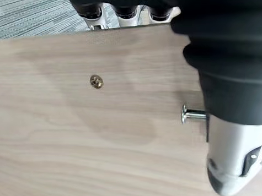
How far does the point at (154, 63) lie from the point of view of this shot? About 9.2 cm.
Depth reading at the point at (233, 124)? About 5.8 cm.
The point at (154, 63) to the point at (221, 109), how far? About 4.5 cm.
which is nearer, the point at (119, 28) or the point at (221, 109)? The point at (221, 109).
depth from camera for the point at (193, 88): About 8.7 cm.
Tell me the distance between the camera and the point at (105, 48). About 10.2 cm.
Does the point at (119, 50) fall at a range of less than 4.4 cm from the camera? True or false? False.
